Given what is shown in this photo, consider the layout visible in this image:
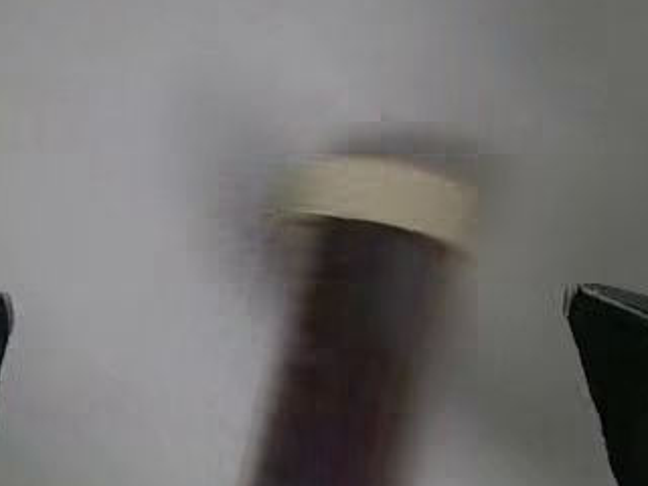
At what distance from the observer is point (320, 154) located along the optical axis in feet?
0.58

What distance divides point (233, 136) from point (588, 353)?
101 millimetres

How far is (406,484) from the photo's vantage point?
6.22 inches

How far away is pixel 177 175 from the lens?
0.18m

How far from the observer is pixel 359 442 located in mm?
154

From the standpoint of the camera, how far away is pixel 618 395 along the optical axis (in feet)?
0.31

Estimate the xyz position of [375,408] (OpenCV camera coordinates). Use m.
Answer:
(0.010, 0.032, 0.156)

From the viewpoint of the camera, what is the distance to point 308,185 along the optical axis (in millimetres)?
169

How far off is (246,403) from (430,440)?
37 millimetres

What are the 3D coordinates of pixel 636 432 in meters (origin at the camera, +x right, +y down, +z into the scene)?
(0.033, 0.020, 0.090)

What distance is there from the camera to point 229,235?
0.17 meters

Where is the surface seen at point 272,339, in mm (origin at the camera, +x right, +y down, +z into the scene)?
(-11, 20, 167)

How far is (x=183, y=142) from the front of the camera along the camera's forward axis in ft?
0.59

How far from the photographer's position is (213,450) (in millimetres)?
161

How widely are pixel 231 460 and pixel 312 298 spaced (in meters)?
0.04
